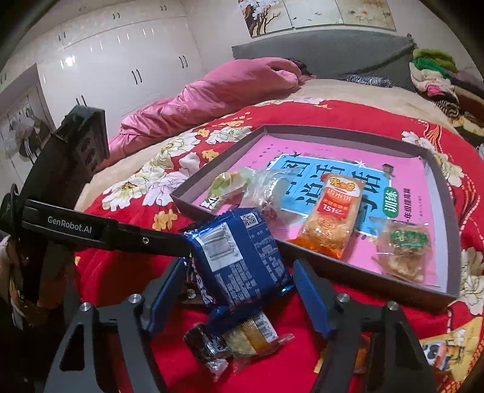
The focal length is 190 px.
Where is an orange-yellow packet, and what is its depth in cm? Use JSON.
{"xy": [326, 231], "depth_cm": 12.6}
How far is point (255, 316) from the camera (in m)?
0.104
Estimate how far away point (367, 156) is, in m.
0.214
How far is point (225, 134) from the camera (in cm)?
35.7
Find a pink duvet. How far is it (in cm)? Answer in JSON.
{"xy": [239, 83], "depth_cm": 63.8}
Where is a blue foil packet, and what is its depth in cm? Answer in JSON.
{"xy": [237, 262], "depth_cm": 10.7}
